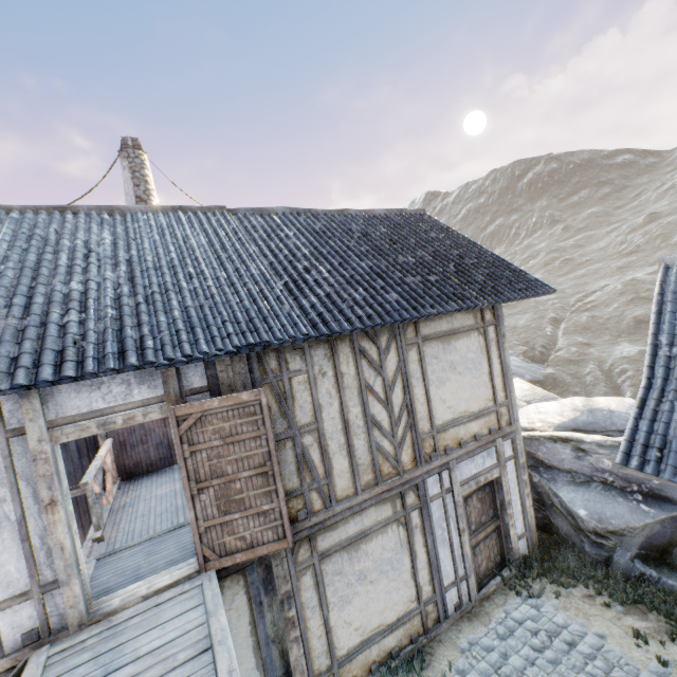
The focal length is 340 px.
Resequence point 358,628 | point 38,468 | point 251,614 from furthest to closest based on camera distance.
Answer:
point 358,628, point 251,614, point 38,468

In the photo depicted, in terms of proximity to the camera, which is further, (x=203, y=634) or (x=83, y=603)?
(x=83, y=603)

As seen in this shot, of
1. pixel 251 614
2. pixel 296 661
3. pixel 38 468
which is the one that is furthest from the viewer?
pixel 296 661

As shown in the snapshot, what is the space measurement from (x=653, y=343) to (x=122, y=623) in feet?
27.8

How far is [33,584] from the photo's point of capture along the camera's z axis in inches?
145

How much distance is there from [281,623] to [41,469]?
381 centimetres

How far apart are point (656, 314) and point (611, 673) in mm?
5680

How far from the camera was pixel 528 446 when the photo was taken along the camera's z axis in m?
8.66

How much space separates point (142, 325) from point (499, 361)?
6757 mm

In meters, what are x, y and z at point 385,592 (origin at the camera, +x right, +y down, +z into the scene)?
(0.81, 4.35, 5.79)

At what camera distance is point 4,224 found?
5.57m

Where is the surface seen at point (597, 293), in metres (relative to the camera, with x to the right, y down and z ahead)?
(30.68, -5.33, 40.16)

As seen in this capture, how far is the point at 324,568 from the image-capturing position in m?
5.29

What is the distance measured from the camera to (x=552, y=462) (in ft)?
26.9

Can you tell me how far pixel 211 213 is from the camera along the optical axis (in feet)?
24.3

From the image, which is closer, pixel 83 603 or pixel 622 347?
pixel 83 603

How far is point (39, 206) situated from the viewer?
6.08 metres

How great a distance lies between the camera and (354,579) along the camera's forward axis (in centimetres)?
553

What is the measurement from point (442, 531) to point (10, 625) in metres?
6.19

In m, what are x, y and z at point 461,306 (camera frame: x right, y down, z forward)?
(2.20, -0.58, 6.04)

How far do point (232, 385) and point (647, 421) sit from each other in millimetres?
6170

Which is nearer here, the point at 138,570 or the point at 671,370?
the point at 138,570

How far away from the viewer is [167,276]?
511 cm
